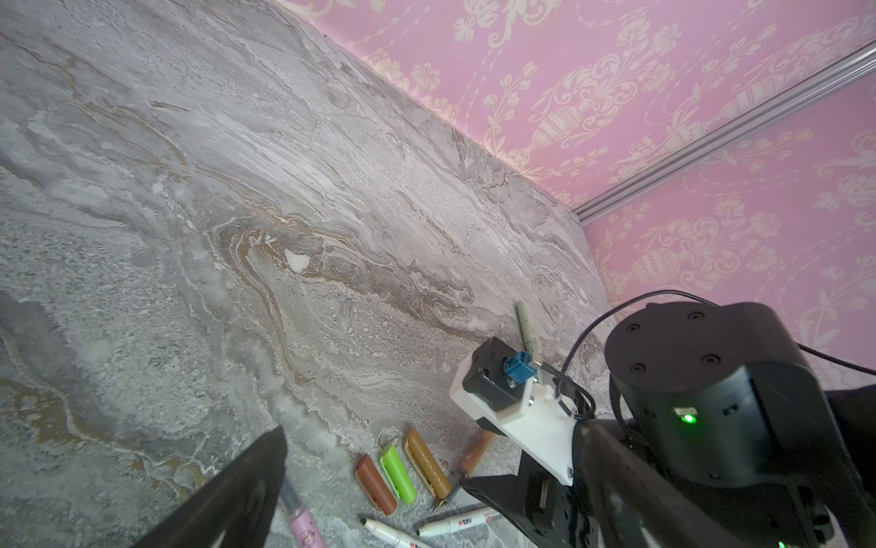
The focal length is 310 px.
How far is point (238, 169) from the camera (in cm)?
25.9
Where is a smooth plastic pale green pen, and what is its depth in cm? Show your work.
Position in the image: (390, 463)
Edge pixels: (384, 450), (410, 503)
Size in the image = √((410 − 384)² + (503 − 450)²) = 59 px
Physical size ≈ 4.3 cm
Depth = focal length × physical size ÷ size in the image = 310 × 4.3 ÷ 59 = 22.6 cm
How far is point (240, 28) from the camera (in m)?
0.319
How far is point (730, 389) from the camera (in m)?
0.124
